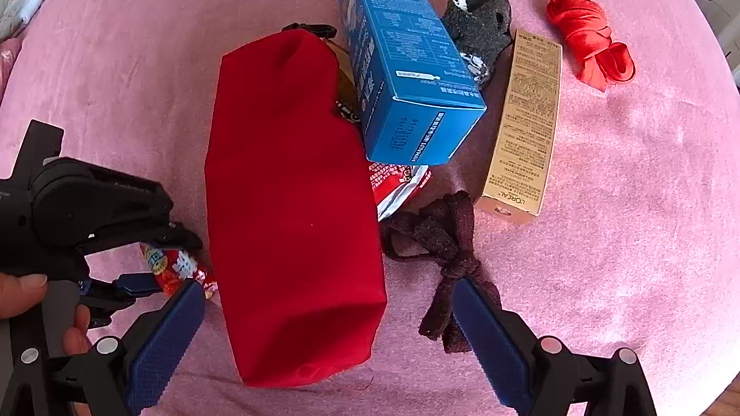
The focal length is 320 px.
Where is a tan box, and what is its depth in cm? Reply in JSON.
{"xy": [524, 125], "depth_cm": 15.4}
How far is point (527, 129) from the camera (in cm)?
15.3
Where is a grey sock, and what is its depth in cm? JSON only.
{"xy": [478, 27], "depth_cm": 15.6}
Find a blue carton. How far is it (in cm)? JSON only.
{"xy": [401, 53], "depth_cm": 13.2}
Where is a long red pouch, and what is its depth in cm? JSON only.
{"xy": [293, 207], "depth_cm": 15.7}
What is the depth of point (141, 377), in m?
0.061
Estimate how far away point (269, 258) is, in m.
0.158
